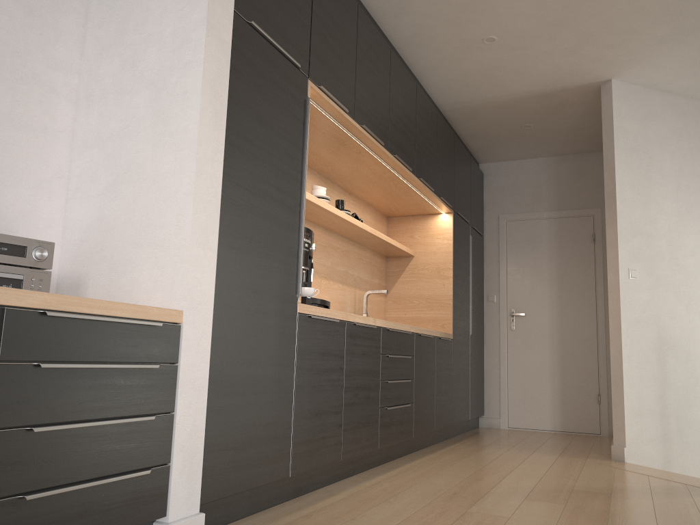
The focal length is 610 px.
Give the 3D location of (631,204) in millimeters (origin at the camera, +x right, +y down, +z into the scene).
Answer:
(2015, -418, 4333)

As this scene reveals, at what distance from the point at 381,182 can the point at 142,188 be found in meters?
2.43

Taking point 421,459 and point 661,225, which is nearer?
point 421,459

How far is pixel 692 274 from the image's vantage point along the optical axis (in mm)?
4450

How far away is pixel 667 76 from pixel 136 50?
3.77 metres

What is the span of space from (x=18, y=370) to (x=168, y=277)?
2.12ft

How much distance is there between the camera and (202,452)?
2.02m

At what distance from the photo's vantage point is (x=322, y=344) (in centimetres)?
286

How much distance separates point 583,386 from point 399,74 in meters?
3.45

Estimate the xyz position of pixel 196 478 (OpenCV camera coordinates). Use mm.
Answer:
(-504, 711, 1992)

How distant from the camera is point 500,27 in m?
3.80

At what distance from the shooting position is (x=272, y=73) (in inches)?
99.6

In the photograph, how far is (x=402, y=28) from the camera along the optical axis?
12.6 ft

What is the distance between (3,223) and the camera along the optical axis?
80.7 inches

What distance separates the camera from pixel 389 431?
3617 mm

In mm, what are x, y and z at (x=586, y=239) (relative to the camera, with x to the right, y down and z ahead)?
(2283, -221, 5843)

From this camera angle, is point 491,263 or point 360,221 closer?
point 360,221

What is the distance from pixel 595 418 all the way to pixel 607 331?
31.4 inches

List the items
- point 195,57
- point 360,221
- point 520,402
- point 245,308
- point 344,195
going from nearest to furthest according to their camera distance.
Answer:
point 195,57 < point 245,308 < point 360,221 < point 344,195 < point 520,402

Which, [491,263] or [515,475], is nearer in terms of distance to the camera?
[515,475]

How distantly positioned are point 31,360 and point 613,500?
8.46ft

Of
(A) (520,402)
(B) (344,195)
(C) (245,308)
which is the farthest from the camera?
(A) (520,402)

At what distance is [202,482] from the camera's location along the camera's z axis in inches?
79.7
